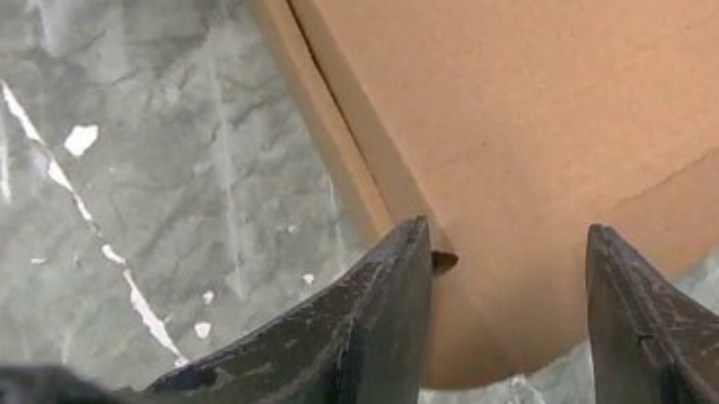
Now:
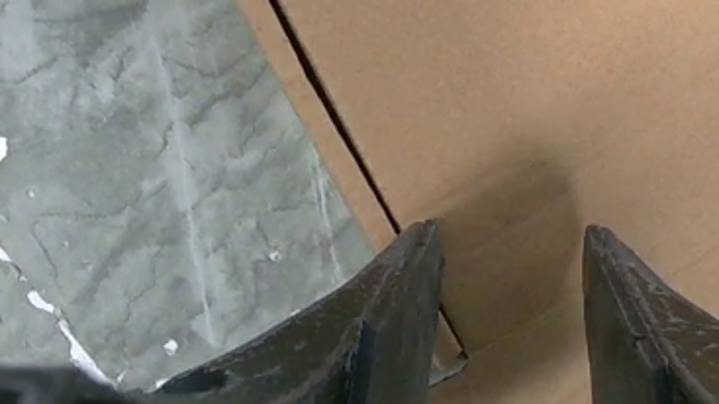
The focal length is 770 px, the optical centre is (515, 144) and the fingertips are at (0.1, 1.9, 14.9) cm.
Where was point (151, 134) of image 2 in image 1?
[204, 130]
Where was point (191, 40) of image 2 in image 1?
[238, 62]
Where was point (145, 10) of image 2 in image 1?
[206, 39]
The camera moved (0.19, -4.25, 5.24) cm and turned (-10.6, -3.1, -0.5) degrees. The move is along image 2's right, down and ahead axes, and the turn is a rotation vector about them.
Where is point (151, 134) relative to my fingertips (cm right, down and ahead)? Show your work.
Match in image 1: (204, 130)
Lens distortion: small
Without the rotation = (204, 130) rotated by (10.6, 3.1, 0.5) degrees = (246, -15)
Disparity in y = -15 - 134 = -149 px
Pixels from centre = -15 - 144 = -159 px
Depth = (focal length * move down - pixels from centre * move ahead) / disparity = (770 * (-4.25) - (-159) * 5.24) / (-149) = (-3272.5 - (-833.16)) / (-149) = -2439.34 / (-149) = 16.4 cm
Right of the camera = (x - centre x) * depth / focal length = (151 - 515) * 16.4 / 770 = -7.8 cm
Down from the camera = (y - centre y) * depth / focal length = (134 - 144) * 16.4 / 770 = -0.2 cm
Offset = (right, down, depth) - fingertips = (-7.8, -0.2, 16.4) - (0.1, 1.9, 14.9) = (-7.9, -2.1, 1.5) cm
Between the fingers? no
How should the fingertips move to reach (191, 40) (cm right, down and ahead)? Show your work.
Match in image 1: (238, 62)
Lens distortion: small
Without the rotation = (238, 62) rotated by (10.6, 3.1, 0.5) degrees = (276, -86)
Disparity in y = -86 - 40 = -126 px
Pixels from centre = -86 - 144 = -230 px
Depth = (focal length * move down - pixels from centre * move ahead) / disparity = (770 * (-4.25) - (-230) * 5.24) / (-126) = (-3272.5 - (-1205.2)) / (-126) = -2067.3 / (-126) = 16.4 cm
Right of the camera = (x - centre x) * depth / focal length = (191 - 515) * 16.4 / 770 = -6.9 cm
Down from the camera = (y - centre y) * depth / focal length = (40 - 144) * 16.4 / 770 = -2.2 cm
Offset = (right, down, depth) - fingertips = (-6.9, -2.2, 16.4) - (0.1, 1.9, 14.9) = (-7.0, -4.1, 1.5) cm
Between the fingers? no
